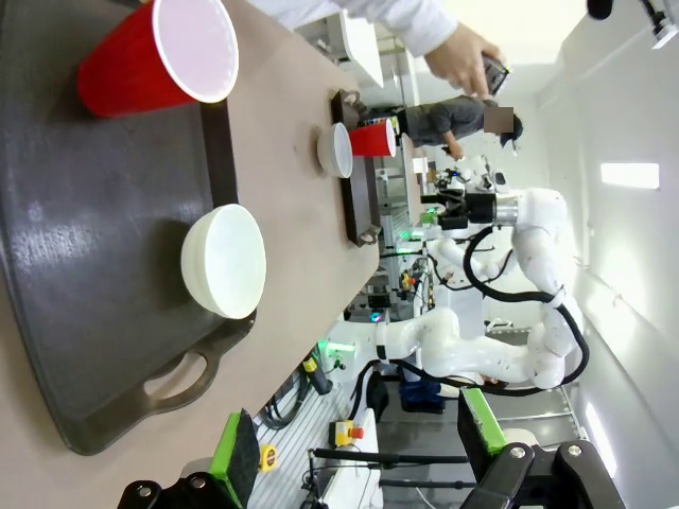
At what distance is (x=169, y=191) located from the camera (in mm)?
356

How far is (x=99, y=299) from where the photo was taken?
275mm

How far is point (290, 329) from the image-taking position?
61.3cm

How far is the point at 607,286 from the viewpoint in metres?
3.116

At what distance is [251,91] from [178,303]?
33.4 cm

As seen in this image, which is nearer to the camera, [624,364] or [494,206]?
[494,206]

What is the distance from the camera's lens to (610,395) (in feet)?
9.681

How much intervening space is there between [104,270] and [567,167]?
474.8cm

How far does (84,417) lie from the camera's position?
24.7cm

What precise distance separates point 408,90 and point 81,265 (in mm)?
4178

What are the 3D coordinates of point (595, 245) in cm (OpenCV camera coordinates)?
(273.0, -17.9, 332.4)

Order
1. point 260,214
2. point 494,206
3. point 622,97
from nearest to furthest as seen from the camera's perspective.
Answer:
point 260,214 → point 494,206 → point 622,97

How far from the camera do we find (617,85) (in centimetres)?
242.0

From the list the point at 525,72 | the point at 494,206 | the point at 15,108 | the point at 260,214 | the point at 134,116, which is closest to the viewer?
the point at 15,108

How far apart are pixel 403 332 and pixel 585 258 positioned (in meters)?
3.633

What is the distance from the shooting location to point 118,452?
277mm

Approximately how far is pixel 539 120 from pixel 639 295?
8.652 ft

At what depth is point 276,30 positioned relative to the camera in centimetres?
59.0

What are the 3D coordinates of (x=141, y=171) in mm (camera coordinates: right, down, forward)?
(-175, -85, 320)

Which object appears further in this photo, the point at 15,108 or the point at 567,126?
the point at 567,126

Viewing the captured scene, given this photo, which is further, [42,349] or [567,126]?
[567,126]

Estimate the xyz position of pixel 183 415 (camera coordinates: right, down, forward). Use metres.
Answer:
(-0.159, 0.164, 0.371)

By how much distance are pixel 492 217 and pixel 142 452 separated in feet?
2.396
